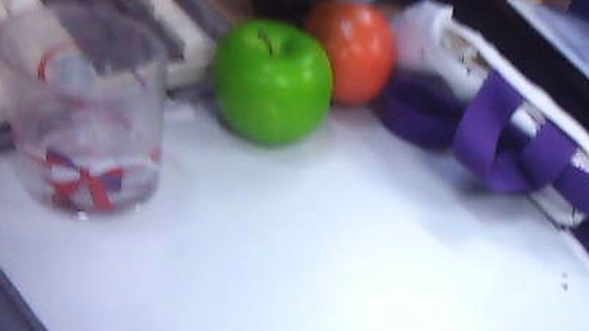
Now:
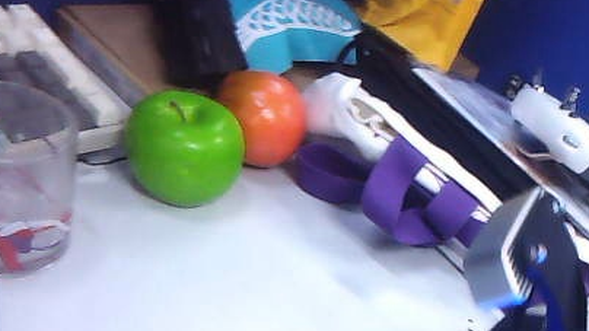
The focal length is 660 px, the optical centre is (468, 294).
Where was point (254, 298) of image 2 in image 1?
[343, 245]
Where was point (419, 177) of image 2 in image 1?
[514, 117]
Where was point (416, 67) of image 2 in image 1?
out of view
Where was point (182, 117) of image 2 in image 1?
[271, 50]
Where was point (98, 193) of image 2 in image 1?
[186, 130]
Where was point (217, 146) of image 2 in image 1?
[306, 81]
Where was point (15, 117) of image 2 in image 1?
[103, 48]
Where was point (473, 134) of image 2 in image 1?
[571, 71]
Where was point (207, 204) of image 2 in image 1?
[295, 145]
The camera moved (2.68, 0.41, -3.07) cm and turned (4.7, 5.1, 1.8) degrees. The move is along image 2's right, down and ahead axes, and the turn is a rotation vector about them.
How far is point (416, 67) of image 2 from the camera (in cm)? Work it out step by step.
Same point in image 1: out of view, so can't triangulate
Depth by eye ~ 66.3 cm
